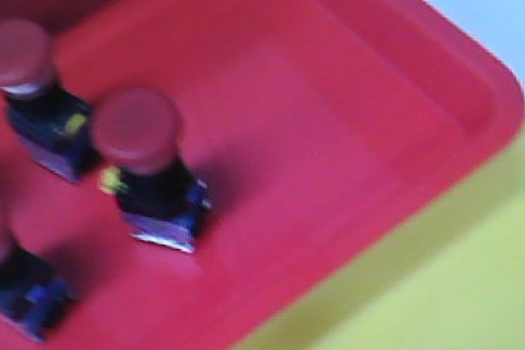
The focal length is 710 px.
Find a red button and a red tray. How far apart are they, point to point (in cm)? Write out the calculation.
Red button: at (136, 123), depth ≈ 30.9 cm
Red tray: at (334, 104), depth ≈ 40.0 cm
Gap in the image plane ≈ 10.1 cm
Depth gap = 40.0 − 30.9 = 9.1 cm
Distance = √(gap in the image plane² + depth gap²) = √(10.1² + 9.1²) = 13.6 cm
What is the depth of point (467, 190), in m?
0.337
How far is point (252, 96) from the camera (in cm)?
41.0
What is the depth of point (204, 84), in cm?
41.9
